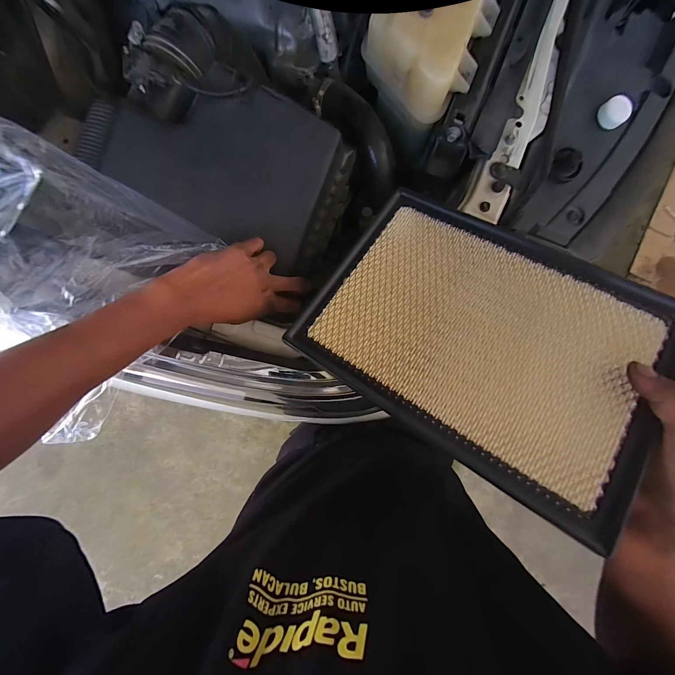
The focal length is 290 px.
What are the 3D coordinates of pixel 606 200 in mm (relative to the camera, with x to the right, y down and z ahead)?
(412, -210, 441)

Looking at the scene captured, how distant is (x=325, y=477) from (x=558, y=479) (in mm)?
241

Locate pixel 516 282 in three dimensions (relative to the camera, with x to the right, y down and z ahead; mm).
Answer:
(188, -58, 303)

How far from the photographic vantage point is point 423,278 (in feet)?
1.040

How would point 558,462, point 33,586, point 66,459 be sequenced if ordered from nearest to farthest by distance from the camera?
point 33,586
point 558,462
point 66,459

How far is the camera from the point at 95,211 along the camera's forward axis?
0.245 m

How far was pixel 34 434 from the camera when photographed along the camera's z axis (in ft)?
0.766

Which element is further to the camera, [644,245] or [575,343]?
[644,245]

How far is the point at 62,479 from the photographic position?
1435 mm

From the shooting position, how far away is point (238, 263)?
1.039 ft

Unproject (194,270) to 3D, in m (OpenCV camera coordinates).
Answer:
(-0.151, -0.070, 0.304)

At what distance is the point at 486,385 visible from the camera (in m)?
0.271

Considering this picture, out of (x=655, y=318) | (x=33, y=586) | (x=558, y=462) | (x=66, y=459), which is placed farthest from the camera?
(x=66, y=459)

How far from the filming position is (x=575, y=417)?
253 mm

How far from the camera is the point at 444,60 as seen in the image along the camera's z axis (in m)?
0.385

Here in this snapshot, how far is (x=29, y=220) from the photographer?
0.219m

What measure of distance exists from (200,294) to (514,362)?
1.058ft

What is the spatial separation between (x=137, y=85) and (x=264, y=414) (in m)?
0.471

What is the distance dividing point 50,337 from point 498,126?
598 mm

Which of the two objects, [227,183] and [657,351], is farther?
[227,183]

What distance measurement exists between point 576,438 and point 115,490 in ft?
5.975

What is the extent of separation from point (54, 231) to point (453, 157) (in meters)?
0.509

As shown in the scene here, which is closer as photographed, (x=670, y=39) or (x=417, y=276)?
(x=417, y=276)
